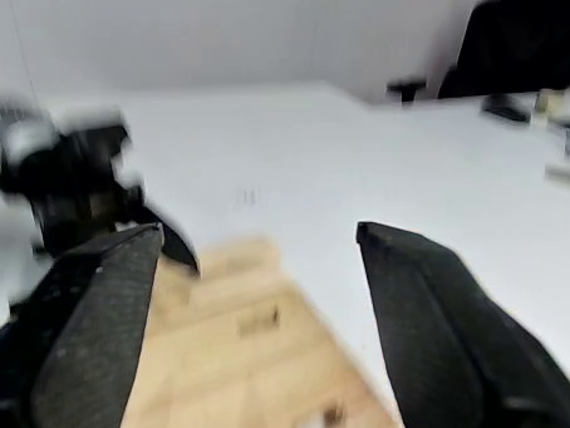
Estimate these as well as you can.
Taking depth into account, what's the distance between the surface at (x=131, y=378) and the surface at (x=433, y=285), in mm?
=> 64
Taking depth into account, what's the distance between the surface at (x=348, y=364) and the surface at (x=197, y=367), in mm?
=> 110
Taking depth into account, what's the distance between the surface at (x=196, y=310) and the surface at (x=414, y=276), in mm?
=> 276
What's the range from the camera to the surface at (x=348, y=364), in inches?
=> 11.3
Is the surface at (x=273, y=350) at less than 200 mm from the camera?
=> no
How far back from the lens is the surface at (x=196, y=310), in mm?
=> 319
